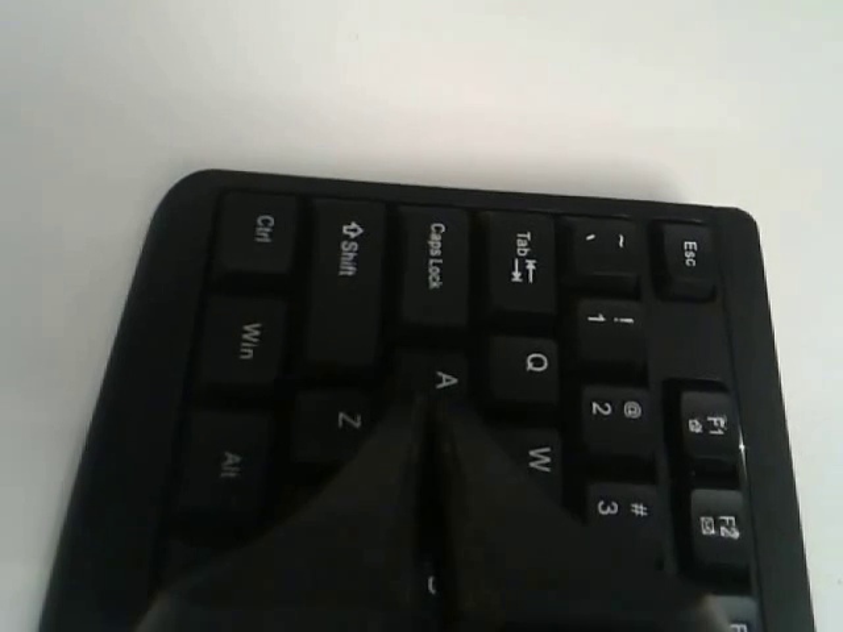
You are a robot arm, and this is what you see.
* **offset to the keyboard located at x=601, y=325, gripper frame (cm):** right: 4, then up: 2, then forward: 2
